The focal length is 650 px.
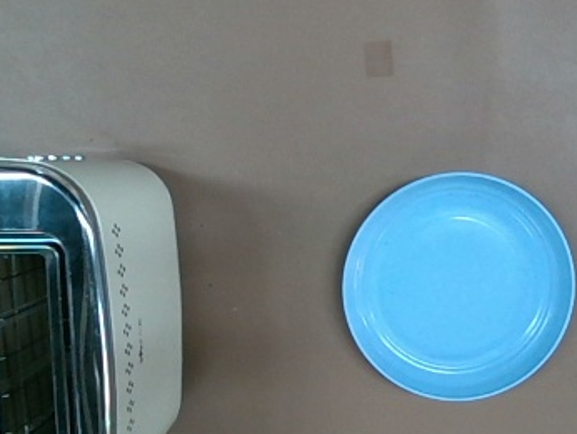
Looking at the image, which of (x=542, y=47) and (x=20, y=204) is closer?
(x=20, y=204)

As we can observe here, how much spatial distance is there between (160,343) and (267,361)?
116mm

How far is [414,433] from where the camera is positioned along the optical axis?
57.5 cm

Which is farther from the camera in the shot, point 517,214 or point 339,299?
point 339,299

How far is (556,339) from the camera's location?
21.02 inches

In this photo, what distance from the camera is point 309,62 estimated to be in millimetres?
554

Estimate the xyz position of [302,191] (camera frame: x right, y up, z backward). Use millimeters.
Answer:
(13, 22, -565)

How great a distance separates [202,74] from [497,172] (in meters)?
0.267

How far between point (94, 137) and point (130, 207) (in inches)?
5.54

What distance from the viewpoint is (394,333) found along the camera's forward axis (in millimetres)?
559

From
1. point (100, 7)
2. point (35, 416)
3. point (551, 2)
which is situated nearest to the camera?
point (35, 416)

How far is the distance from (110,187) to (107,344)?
0.106m

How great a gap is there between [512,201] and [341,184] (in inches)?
5.81

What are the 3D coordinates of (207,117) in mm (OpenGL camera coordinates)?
(-68, 85, -567)

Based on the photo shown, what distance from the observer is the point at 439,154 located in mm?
549

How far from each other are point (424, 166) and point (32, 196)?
0.310 meters

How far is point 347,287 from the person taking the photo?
1.798ft

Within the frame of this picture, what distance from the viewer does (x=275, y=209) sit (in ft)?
1.865

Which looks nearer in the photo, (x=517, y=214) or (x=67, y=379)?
(x=67, y=379)

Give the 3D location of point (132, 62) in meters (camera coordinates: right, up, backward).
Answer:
(-0.130, 0.130, -0.569)

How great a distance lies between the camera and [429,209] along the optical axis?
1.787 feet

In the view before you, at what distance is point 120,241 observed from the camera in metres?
0.435

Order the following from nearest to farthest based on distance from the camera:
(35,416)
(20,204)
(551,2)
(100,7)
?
(20,204)
(35,416)
(551,2)
(100,7)
